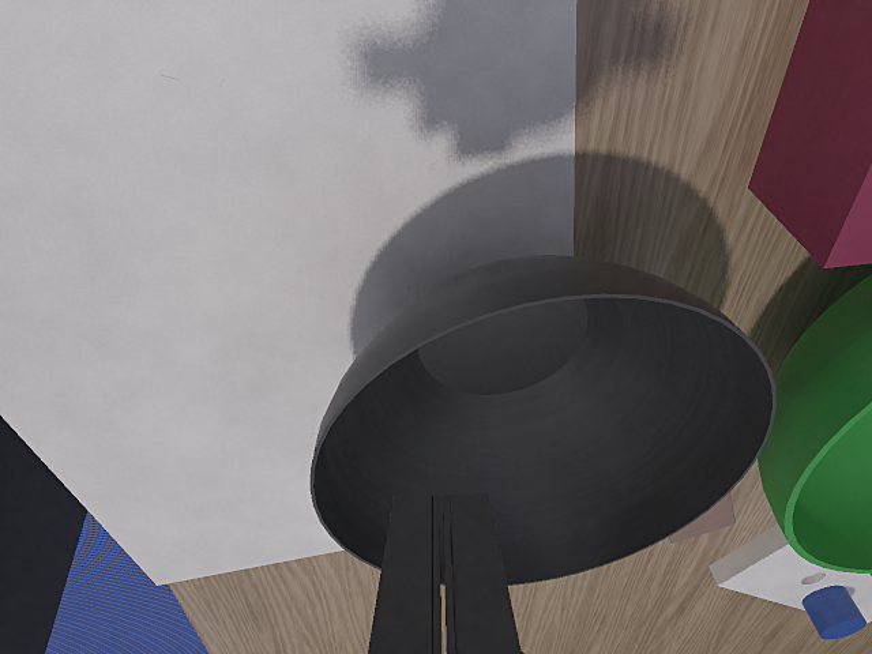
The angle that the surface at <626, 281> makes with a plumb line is 11°.
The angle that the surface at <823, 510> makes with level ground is 72°.
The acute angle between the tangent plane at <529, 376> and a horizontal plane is 0°.
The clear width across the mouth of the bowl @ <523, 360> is 17 centimetres.
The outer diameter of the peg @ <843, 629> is 4 centimetres.
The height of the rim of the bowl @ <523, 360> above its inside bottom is 8 centimetres.
